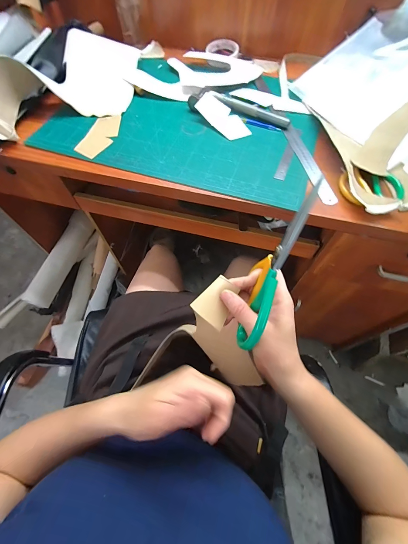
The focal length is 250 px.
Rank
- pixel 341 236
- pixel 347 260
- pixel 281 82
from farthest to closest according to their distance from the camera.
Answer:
pixel 281 82
pixel 347 260
pixel 341 236

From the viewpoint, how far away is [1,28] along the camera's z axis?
55.3 centimetres

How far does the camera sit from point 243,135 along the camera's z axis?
1.769 ft

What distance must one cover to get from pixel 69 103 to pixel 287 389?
2.355 ft

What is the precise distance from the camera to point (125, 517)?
0.219m

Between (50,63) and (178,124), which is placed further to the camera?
(50,63)

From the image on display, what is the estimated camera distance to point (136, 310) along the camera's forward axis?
1.866 ft

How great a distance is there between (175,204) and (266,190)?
215mm

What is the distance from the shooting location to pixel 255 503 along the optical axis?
0.258m

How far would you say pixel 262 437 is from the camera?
1.363 ft

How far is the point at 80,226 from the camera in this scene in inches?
35.84

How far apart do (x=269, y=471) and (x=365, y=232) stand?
0.431 meters

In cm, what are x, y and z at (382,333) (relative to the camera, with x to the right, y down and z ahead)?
(54.5, 18.8, 75.3)

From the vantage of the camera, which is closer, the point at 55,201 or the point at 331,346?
the point at 55,201

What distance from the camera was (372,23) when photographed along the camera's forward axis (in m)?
0.558

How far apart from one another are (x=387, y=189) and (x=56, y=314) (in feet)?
3.623

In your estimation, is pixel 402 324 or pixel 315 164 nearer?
pixel 315 164

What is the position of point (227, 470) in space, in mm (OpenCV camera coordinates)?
(27, 228, 283)

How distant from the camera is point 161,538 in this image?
20.6 centimetres

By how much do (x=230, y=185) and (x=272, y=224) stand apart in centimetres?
14.7

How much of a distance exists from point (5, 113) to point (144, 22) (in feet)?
1.614

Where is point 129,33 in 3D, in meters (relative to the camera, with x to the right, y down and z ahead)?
(-0.212, -0.678, 0.700)

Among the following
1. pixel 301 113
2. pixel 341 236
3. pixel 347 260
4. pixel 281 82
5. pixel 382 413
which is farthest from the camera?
pixel 382 413
